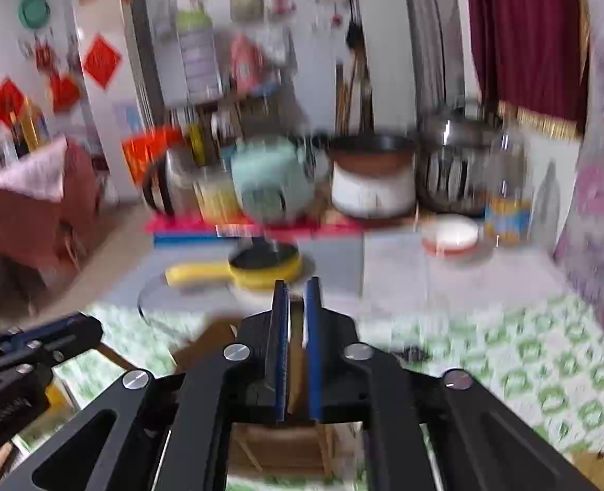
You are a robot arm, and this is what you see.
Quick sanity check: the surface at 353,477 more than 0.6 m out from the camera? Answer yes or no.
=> no
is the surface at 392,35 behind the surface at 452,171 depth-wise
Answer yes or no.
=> yes
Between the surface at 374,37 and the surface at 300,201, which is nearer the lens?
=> Going with the surface at 300,201.
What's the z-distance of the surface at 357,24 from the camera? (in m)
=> The depth is 1.74 m.
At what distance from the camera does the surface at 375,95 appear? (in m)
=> The camera is 1.93 m from the surface at 375,95.
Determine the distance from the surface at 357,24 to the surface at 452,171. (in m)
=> Best guess: 1.65 m.
